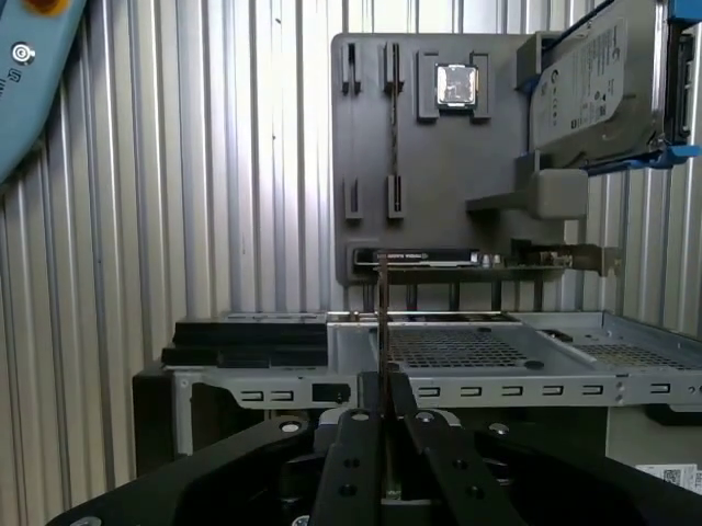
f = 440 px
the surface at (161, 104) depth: 37 cm.
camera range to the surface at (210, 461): 9 cm.
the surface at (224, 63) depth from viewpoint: 37 cm.
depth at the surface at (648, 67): 24 cm.
